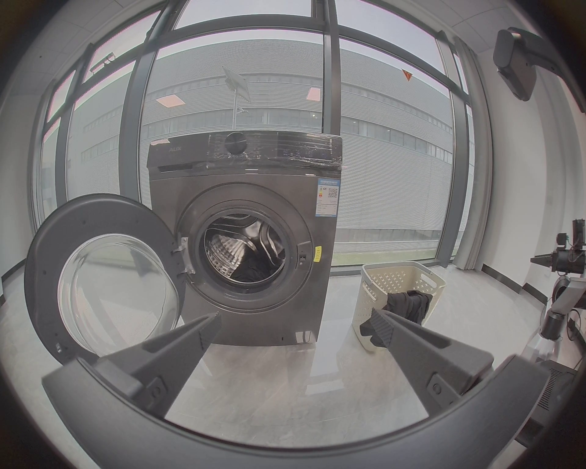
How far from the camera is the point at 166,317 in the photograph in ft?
1.05

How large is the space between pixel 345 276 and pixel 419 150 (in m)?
1.28

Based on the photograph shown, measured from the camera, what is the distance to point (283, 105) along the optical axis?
0.88 m

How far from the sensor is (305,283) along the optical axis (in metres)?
0.53

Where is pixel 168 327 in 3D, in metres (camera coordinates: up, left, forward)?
(-0.239, 0.317, 0.305)

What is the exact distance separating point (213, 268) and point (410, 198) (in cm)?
154.9

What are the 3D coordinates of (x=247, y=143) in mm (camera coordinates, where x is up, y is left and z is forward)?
(239, 116, 374)

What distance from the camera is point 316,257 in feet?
1.64

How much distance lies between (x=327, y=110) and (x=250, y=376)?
57.09 inches

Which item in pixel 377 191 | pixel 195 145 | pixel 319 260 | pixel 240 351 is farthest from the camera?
pixel 377 191

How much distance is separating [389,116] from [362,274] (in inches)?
48.40

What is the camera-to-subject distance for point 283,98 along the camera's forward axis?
34.19 inches

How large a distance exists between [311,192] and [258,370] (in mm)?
698

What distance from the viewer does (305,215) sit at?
0.46 metres

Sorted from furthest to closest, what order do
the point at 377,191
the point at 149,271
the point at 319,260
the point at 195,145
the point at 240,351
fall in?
the point at 377,191 > the point at 240,351 > the point at 319,260 > the point at 195,145 > the point at 149,271

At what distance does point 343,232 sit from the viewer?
1215 millimetres

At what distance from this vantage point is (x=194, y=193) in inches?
15.82

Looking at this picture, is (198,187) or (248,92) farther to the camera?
(248,92)

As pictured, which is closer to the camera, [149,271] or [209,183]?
[149,271]

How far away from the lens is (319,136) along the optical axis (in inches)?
15.47

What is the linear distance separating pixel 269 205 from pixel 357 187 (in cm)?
90.1

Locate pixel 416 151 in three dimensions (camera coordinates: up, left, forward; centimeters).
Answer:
(71.5, -107.9, 105.7)
